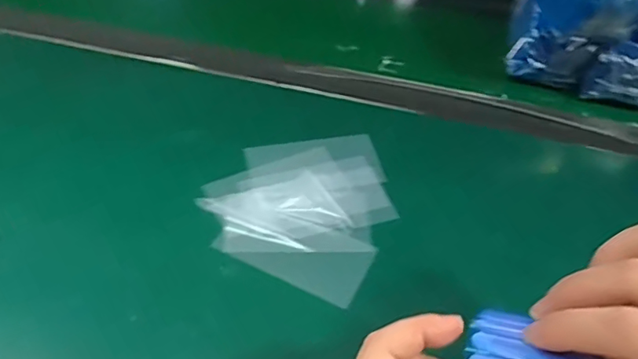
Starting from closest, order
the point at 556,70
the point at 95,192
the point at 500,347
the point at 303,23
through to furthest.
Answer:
the point at 500,347 < the point at 95,192 < the point at 556,70 < the point at 303,23

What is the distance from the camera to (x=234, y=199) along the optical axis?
1.299 feet

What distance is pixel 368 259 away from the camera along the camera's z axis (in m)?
0.369

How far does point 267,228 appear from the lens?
0.380 metres

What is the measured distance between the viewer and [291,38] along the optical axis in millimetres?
642

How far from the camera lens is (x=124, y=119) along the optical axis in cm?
45.1

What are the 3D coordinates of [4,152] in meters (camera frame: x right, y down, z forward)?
(-0.257, -0.022, 0.425)

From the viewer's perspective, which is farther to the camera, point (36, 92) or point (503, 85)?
point (503, 85)

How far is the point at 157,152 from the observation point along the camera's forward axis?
1.371ft

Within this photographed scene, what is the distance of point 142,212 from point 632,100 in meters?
0.442

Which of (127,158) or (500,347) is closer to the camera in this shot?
(500,347)

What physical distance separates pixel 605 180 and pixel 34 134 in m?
0.480

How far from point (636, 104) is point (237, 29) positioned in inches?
16.82

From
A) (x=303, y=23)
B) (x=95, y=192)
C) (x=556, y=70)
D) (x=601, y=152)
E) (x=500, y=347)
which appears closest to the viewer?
(x=500, y=347)

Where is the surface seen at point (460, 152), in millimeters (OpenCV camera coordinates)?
(114, -22, 439)

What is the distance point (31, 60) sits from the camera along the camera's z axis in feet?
1.649

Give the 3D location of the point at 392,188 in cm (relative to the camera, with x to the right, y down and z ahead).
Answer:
(5.6, 0.8, 41.5)

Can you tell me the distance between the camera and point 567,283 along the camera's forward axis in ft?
0.788

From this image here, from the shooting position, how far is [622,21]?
1.494ft

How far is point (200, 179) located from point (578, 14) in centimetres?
35.1

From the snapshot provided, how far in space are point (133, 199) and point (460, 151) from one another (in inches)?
10.24

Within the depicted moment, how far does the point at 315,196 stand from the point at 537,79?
26.7 centimetres

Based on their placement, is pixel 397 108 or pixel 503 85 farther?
pixel 503 85
